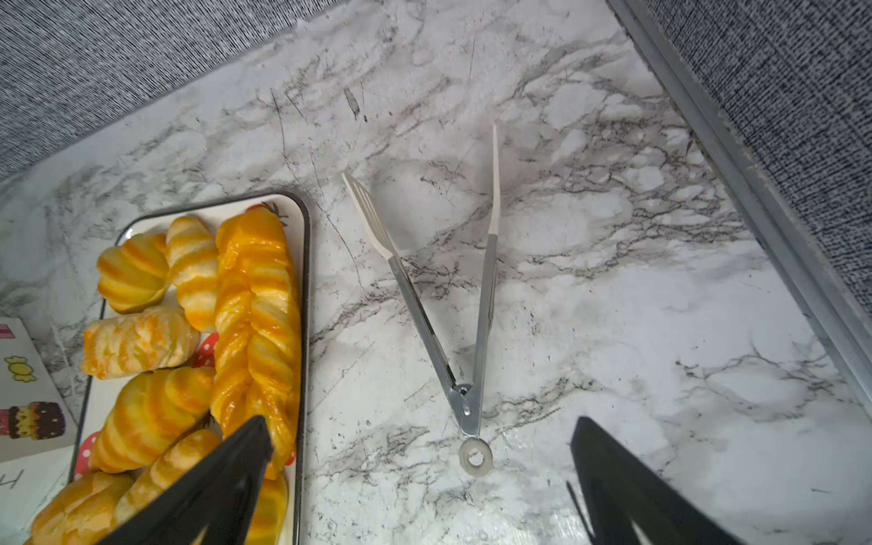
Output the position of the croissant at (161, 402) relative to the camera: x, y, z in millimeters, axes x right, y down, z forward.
(-245, 120, 283)
